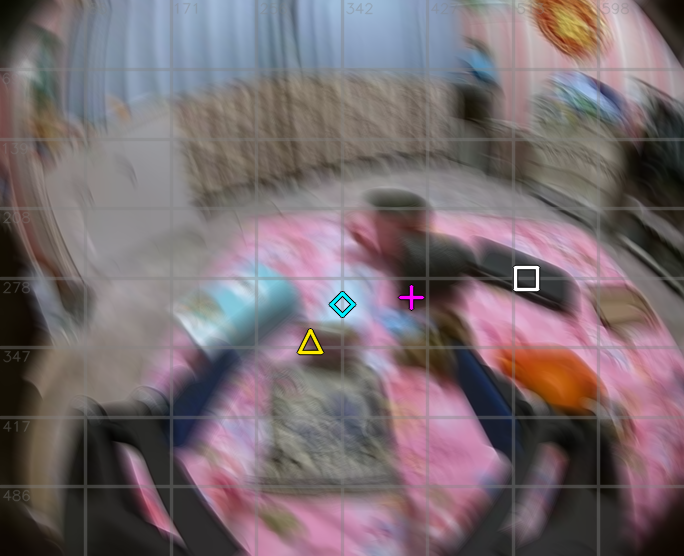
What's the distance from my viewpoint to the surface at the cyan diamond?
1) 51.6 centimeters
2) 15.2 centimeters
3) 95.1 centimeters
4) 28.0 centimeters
4
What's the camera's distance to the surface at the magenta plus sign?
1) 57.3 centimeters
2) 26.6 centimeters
2
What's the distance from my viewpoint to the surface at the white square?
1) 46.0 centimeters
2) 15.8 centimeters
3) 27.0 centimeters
3
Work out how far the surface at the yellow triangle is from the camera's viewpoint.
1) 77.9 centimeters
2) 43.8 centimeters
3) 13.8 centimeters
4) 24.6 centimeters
4
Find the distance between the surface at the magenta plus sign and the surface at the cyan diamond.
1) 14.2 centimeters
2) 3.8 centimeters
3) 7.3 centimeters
3
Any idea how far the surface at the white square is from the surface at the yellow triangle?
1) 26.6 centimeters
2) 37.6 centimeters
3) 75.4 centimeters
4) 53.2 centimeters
1
